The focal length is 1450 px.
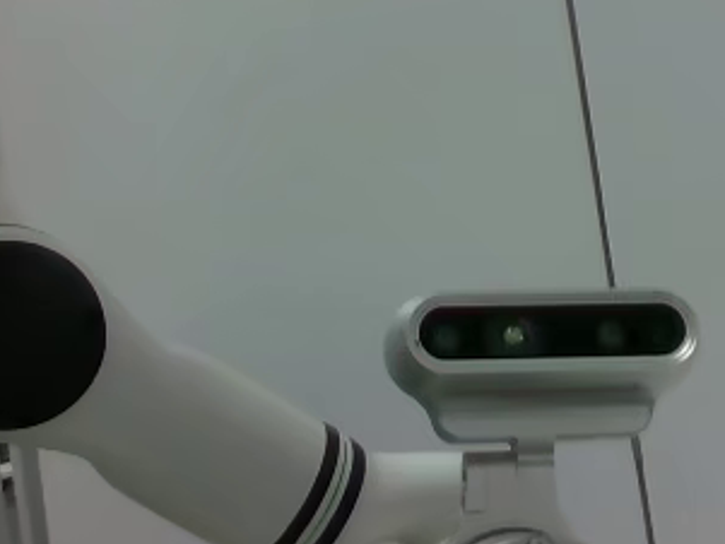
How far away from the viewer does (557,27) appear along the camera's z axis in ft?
2.821

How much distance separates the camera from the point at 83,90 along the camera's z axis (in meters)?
0.908

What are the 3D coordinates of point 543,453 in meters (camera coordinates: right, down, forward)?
(0.062, 0.063, 0.507)

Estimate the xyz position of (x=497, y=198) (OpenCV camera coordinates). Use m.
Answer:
(0.080, -0.044, 0.866)

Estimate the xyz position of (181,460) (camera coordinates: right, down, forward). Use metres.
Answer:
(-0.058, 0.061, 0.483)

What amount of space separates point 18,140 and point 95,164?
0.050 m

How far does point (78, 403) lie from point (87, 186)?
45.8cm

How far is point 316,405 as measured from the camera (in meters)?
0.872

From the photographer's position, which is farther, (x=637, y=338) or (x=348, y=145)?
(x=348, y=145)

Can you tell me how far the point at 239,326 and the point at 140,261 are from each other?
2.87 inches

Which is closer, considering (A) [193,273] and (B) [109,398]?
(B) [109,398]

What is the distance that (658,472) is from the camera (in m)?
0.843

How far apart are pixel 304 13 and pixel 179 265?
172mm

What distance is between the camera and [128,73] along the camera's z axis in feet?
2.966

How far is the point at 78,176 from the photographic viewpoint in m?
0.906

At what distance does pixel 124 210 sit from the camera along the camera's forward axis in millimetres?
901

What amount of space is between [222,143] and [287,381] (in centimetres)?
15.0

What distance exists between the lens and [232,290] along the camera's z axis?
88.9 centimetres

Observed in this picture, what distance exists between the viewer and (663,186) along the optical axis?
0.848 metres

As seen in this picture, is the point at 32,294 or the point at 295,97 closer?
the point at 32,294

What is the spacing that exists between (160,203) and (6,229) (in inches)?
17.27
